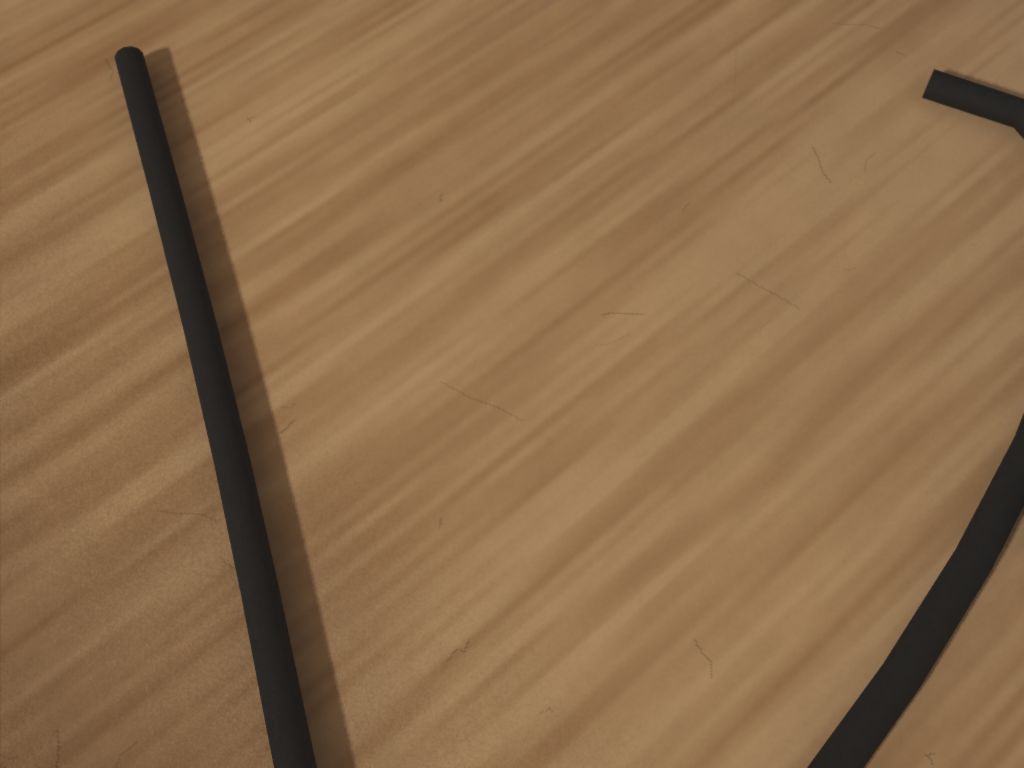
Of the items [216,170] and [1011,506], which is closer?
[1011,506]

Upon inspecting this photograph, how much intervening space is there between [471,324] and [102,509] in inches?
3.04

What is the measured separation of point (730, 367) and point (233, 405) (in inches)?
3.73

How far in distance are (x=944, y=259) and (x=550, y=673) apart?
4.68 inches

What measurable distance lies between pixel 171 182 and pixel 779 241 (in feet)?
0.418

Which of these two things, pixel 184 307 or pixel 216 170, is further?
pixel 216 170

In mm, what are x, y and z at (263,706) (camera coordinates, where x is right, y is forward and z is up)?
(-40, 183, -52)

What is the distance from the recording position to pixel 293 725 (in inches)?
7.10

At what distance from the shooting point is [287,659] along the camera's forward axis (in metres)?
0.187

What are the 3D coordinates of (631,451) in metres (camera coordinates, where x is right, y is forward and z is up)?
(0.022, 0.212, -0.013)

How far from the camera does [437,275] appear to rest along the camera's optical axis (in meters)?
0.233

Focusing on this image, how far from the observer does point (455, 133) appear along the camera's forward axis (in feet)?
0.832

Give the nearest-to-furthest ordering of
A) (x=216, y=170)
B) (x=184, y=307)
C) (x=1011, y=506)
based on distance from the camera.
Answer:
(x=1011, y=506) → (x=184, y=307) → (x=216, y=170)

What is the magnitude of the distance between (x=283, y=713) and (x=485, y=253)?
10.1cm

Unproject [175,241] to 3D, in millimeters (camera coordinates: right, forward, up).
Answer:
(-68, 230, 29)

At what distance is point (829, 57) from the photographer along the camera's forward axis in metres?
0.265

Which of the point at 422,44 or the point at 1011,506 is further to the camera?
the point at 422,44

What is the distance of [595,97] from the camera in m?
0.259

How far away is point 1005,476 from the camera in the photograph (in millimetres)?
202

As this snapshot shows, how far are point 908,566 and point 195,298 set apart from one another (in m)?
0.142

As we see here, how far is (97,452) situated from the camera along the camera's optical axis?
213mm

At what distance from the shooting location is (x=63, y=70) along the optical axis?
26.5 cm

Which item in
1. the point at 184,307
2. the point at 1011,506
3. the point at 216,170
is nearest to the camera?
the point at 1011,506
